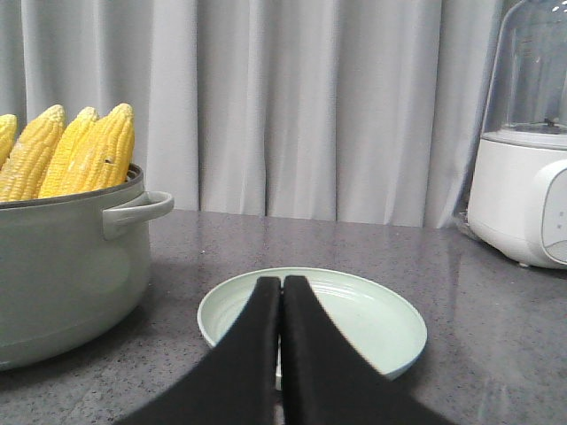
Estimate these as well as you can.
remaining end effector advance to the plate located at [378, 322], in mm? ~234 millimeters
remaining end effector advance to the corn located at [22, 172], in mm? ~307 millimeters
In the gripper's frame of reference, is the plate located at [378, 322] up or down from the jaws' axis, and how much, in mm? Down: 180 millimeters
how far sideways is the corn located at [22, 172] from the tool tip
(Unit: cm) Left: 24.5 centimeters
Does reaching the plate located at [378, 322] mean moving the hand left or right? Right
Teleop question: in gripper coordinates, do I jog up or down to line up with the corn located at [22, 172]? Down
